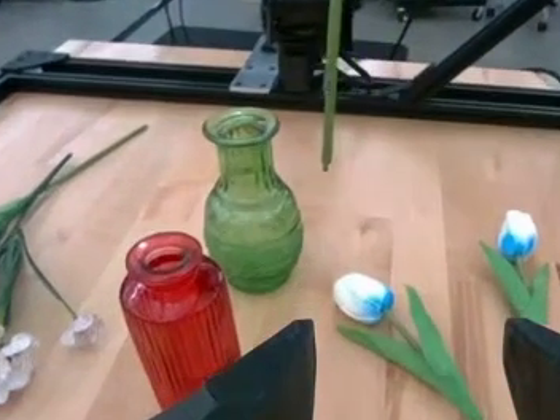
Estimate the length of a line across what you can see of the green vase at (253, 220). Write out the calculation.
Physical span ≈ 13.6 cm
Edge pixels: (253, 108), (253, 291)
Span in the image = 291 − 108 = 183 px
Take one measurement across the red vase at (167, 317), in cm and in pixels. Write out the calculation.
Physical span ≈ 5.0 cm
Edge pixels: (131, 332), (228, 293)
Span in the image = √((228 − 131)² + (332 − 293)²) = 105 px
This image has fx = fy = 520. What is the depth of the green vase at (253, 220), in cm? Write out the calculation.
Depth = focal length × physical span / span in the image = 520 × 13.6 / 183 = 38.6 cm
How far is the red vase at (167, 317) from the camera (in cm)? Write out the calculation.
Depth = focal length × physical span / span in the image = 520 × 5.0 / 105 = 24.8 cm
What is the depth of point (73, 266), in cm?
42.8
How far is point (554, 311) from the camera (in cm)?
41.0
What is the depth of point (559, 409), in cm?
8.2
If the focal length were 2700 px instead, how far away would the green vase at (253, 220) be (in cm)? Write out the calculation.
Depth = focal length × physical span / span in the image = 2700 × 13.6 / 183 = 200.7 cm
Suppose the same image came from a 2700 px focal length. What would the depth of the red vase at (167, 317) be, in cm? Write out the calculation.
Depth = focal length × physical span / span in the image = 2700 × 5.0 / 105 = 128.6 cm
